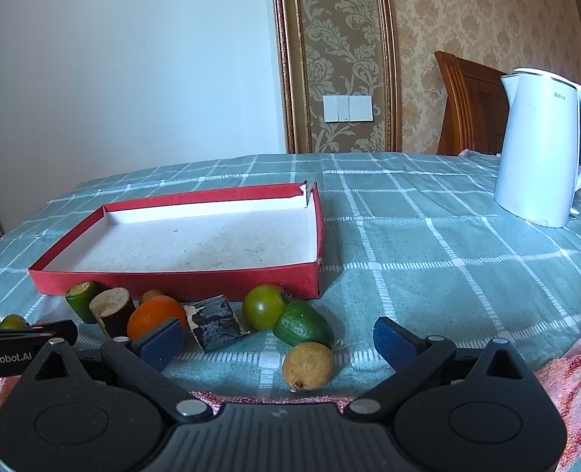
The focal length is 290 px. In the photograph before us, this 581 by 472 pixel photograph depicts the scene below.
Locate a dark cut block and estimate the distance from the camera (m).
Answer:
[218, 328], 0.179 m

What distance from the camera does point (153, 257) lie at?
0.303m

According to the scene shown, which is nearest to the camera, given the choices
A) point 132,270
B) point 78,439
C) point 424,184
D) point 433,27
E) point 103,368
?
point 78,439

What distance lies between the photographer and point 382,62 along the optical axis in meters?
0.849

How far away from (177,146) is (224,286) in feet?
2.715

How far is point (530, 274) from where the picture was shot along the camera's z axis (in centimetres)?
23.3

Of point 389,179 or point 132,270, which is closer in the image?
point 132,270

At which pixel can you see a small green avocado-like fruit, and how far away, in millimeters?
(304, 328), 178 millimeters

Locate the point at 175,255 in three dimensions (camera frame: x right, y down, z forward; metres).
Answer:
(-0.125, 0.021, 0.306)

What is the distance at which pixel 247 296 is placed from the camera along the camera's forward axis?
0.661 feet

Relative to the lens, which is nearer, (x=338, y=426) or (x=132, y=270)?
(x=338, y=426)

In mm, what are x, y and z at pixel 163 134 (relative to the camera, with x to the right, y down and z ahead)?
(-415, -341, 878)

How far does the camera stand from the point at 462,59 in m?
0.902

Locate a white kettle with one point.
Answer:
(538, 153)

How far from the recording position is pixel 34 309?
22.3 cm

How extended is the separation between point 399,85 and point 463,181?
1.998ft

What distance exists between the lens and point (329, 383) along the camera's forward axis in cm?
16.3

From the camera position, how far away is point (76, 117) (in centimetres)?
76.2

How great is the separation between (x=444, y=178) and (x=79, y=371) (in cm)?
58.7

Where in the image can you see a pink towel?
(574, 386)

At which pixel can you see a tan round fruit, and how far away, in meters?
(308,366), 0.150 meters

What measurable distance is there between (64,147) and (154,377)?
111.3 cm
